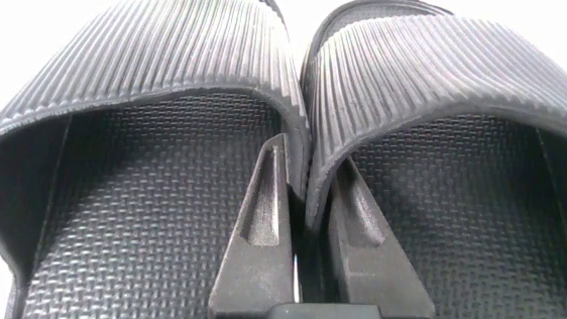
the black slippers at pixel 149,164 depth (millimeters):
121
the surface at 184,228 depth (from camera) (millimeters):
107
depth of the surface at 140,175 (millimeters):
119
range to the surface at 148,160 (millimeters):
121
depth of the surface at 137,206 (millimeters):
114
